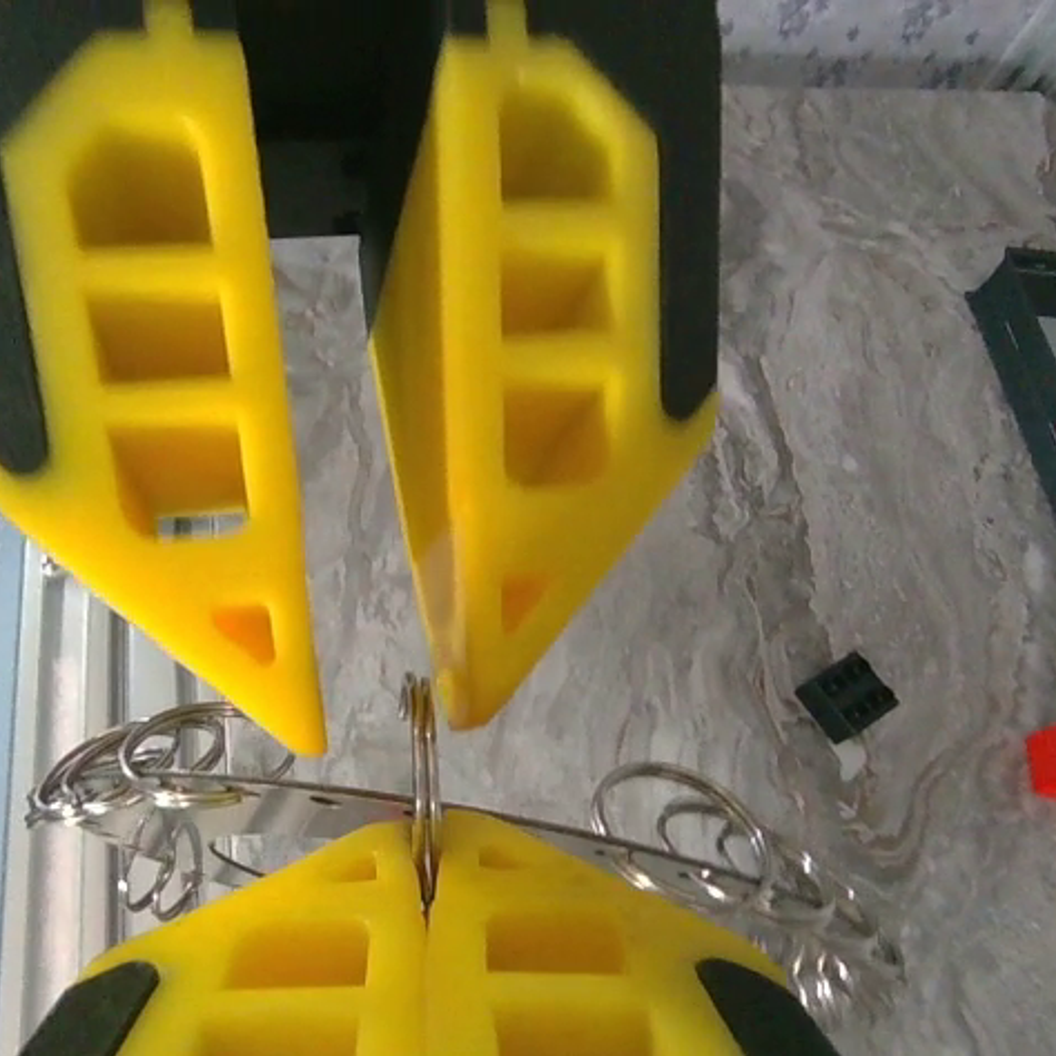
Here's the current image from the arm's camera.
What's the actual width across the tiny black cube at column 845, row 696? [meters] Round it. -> roughly 0.04m
